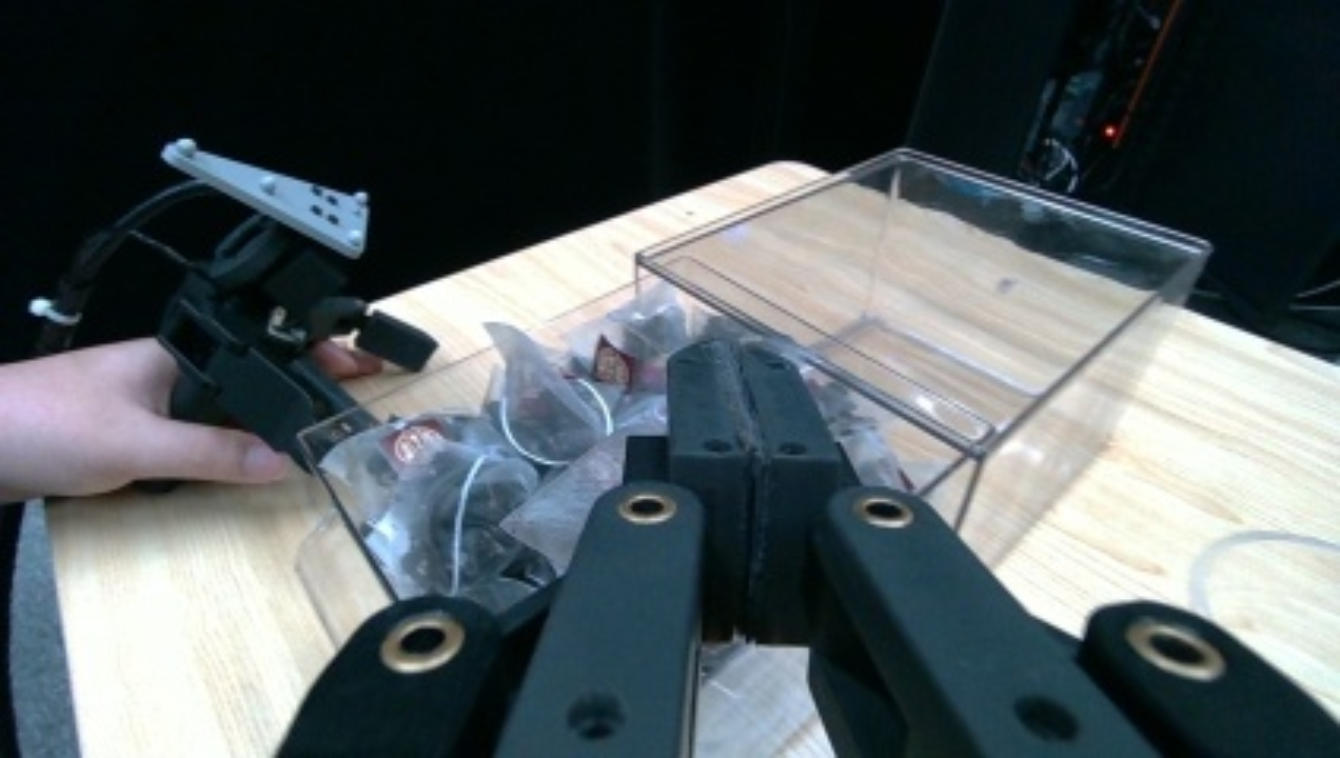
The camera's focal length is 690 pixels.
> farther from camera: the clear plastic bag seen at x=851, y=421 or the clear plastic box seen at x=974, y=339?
clear plastic box
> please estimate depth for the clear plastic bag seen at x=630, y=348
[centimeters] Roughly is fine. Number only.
25
